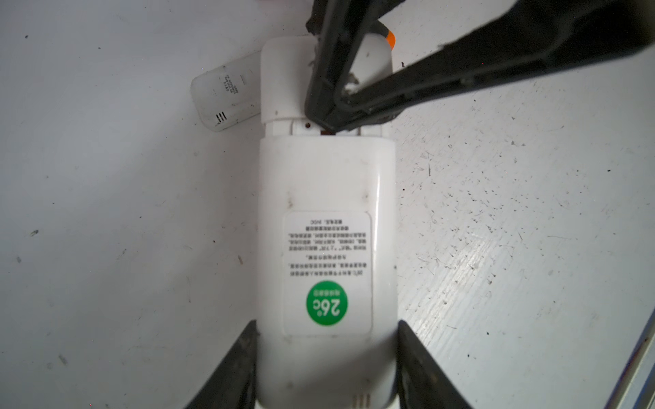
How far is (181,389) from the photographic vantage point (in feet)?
0.597

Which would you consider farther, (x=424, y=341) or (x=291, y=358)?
(x=424, y=341)

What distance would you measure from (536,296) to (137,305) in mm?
337

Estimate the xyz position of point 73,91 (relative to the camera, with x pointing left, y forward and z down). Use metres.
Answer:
(0.264, 0.240, -0.105)

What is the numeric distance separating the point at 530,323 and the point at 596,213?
0.114 metres

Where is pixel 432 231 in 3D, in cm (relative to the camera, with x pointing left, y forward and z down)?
(-9.5, 20.5, 2.7)

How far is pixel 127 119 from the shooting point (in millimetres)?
232

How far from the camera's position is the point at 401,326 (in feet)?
0.288

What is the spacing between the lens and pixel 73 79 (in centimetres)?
24.3

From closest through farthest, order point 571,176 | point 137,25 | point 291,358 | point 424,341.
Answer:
point 291,358
point 424,341
point 571,176
point 137,25

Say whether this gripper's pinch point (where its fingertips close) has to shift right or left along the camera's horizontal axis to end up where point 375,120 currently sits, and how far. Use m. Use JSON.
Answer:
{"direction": "right", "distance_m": 0.019}

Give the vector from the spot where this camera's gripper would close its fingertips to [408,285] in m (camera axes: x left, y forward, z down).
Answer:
(-0.071, 0.101, 0.017)

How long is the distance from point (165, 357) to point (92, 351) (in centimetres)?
6.2

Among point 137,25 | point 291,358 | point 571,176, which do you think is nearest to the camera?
point 291,358

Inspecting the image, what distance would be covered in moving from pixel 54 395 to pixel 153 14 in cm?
35.0

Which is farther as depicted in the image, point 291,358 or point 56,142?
point 56,142

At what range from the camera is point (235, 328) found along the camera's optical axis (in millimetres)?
191

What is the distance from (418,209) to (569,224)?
133mm

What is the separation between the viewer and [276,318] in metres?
0.081

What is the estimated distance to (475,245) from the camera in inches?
7.93

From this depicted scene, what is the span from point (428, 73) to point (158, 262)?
240mm

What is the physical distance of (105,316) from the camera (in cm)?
19.4

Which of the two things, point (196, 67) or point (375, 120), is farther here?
point (196, 67)

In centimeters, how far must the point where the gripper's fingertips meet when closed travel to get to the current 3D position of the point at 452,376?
15.5

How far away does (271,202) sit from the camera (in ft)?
0.277

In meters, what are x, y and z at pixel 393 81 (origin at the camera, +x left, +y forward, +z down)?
(-0.021, 0.071, -0.034)

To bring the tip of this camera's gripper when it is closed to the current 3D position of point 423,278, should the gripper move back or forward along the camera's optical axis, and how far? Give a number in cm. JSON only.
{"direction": "forward", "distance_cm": 10.2}
